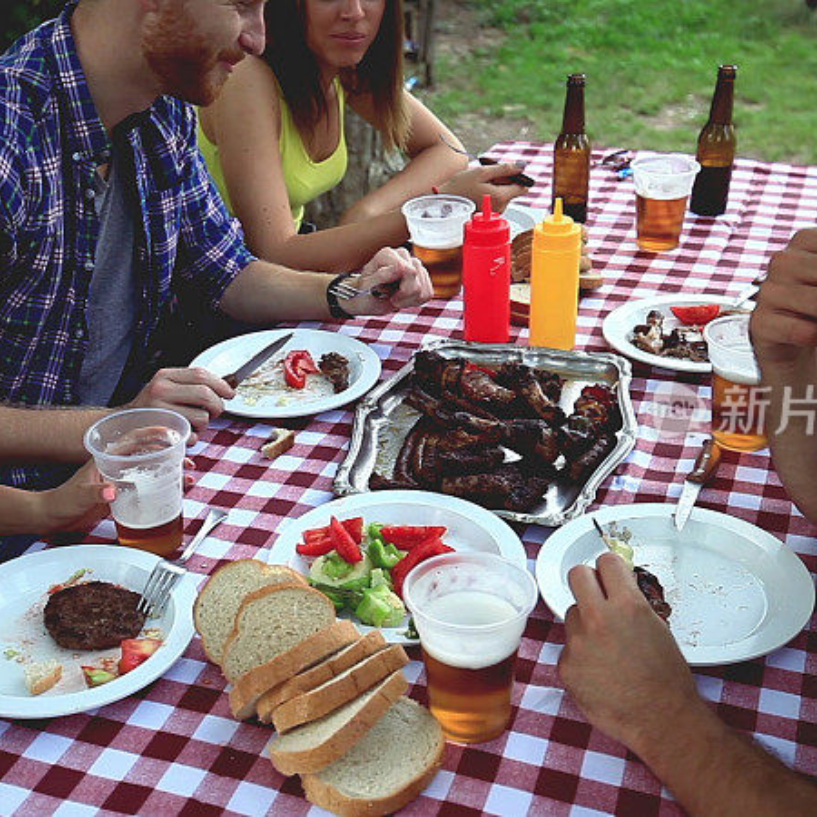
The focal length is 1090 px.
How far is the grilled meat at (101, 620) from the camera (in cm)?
203.1
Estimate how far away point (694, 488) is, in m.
2.40
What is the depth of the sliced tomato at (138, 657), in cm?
195.3
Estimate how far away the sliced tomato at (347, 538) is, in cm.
215.8
